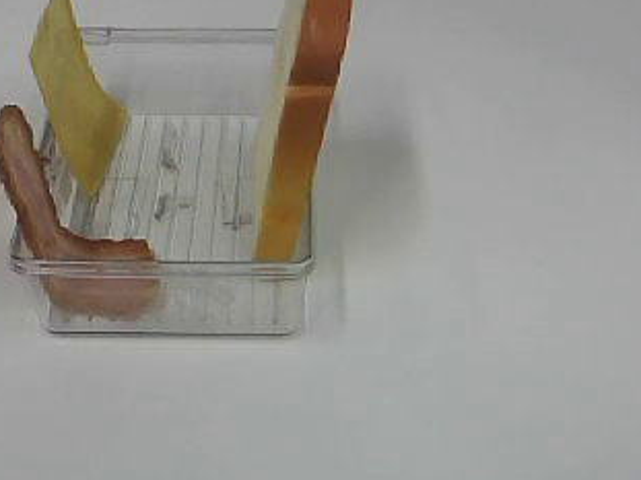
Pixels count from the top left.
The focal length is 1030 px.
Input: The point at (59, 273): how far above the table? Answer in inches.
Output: about 1.6 inches
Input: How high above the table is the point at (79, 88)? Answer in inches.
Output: about 1.8 inches
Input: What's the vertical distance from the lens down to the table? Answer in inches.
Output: about 13.8 inches
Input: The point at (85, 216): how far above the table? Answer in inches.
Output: about 0.0 inches
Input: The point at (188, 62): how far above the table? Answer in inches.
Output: about 1.2 inches
